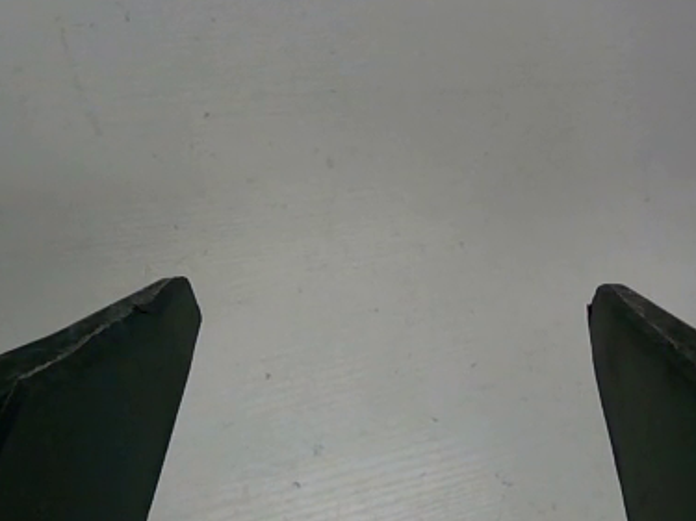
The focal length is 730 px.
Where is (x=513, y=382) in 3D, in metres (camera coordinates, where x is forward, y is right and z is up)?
(0.414, 0.094, -0.070)

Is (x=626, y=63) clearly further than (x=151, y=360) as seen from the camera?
Yes

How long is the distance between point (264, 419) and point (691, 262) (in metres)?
0.297

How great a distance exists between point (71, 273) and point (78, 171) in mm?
49

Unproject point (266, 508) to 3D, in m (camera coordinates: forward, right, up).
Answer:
(0.364, -0.039, -0.120)

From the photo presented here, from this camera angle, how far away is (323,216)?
39.4cm

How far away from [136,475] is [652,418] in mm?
86

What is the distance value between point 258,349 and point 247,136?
0.364ft

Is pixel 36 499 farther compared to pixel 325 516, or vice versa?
pixel 325 516

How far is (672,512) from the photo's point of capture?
0.101 m

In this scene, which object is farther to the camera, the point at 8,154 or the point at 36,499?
the point at 8,154

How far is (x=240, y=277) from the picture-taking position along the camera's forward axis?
1.233 ft

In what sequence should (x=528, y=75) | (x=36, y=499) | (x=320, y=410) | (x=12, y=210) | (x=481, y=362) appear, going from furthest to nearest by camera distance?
1. (x=528, y=75)
2. (x=481, y=362)
3. (x=320, y=410)
4. (x=12, y=210)
5. (x=36, y=499)

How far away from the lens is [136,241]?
363 millimetres

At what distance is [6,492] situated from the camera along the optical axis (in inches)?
3.57

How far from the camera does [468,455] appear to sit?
39.9cm

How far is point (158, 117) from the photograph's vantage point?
1.230 feet

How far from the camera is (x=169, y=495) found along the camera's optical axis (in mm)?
351

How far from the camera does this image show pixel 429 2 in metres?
0.433

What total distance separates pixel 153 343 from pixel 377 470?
270 mm

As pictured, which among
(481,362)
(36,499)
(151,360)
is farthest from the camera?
(481,362)

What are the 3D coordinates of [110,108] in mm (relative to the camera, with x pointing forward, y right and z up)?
(368, -117, 76)

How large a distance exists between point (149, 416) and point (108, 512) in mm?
20
